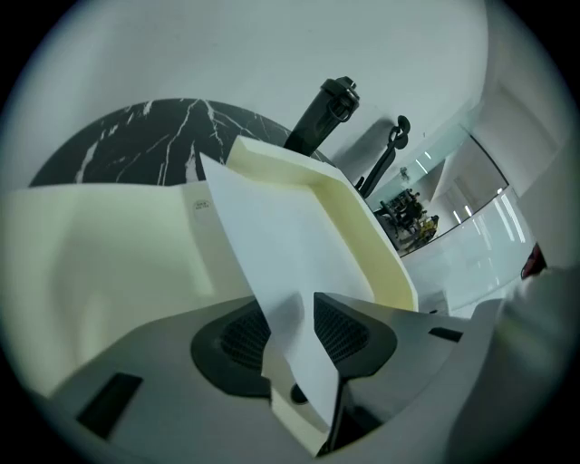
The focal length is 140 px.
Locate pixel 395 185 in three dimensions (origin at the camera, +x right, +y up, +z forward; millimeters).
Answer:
(1240, 553, 1332)

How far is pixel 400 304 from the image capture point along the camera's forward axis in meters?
0.187

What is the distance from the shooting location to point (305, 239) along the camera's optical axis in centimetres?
18.8

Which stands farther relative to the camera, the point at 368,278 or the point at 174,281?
the point at 368,278

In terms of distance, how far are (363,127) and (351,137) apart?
109 mm

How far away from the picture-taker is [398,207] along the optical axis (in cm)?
379.7

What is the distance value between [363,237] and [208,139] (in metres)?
0.316

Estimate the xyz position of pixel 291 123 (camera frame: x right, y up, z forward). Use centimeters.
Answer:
(0.5, 54.2, 57.7)

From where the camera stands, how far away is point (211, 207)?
13.0 centimetres

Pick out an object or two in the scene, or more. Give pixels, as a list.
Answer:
- paper (272, 244)

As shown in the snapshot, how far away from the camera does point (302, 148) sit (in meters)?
0.299

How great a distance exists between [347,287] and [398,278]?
9.8 centimetres

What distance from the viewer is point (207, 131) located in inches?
7.42

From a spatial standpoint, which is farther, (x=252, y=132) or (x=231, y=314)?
(x=252, y=132)

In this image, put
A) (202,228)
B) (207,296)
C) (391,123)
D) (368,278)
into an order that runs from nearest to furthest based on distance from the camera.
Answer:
1. (207,296)
2. (202,228)
3. (368,278)
4. (391,123)

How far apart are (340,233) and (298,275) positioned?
14.0 cm

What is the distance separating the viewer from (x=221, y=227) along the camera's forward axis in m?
0.126

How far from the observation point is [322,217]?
0.795ft
